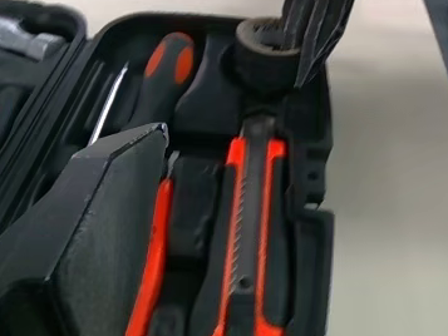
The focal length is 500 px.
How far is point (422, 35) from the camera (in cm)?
36.4
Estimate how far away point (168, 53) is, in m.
0.292
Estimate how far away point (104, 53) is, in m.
0.296
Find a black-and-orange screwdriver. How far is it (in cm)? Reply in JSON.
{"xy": [239, 314], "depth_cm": 19.7}
